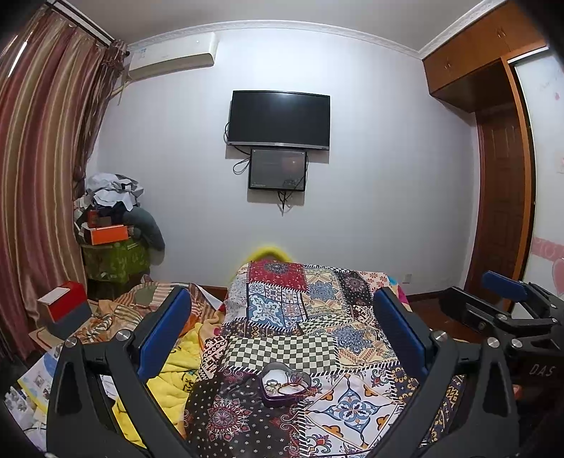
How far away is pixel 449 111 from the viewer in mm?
1492

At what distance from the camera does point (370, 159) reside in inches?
61.20

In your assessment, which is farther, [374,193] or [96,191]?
[374,193]

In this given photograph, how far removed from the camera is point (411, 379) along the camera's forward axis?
33.4 cm

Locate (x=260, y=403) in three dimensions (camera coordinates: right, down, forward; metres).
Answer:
(-0.040, 0.323, 0.310)

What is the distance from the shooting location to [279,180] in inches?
58.47

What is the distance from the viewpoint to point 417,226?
1667 millimetres

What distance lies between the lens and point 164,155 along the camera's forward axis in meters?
1.478

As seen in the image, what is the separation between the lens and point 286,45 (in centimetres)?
135.6

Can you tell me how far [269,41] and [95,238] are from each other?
2002 mm

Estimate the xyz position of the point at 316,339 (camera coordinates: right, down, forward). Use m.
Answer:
(0.082, 0.264, 0.473)

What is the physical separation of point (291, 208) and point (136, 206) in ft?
3.917

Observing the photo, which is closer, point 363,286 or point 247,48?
point 363,286

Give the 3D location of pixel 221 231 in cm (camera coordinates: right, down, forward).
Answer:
(-45.5, 1.8, 160.5)

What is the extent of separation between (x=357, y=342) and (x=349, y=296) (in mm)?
364

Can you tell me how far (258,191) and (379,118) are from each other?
45.44 inches

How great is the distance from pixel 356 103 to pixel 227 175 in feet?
3.841

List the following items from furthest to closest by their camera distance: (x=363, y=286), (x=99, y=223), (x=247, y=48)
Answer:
(x=247, y=48), (x=99, y=223), (x=363, y=286)

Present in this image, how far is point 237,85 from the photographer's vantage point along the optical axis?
1415mm

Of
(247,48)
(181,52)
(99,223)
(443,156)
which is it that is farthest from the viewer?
(443,156)

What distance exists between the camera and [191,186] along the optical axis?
153.4 cm

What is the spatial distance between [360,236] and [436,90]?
1.607 metres
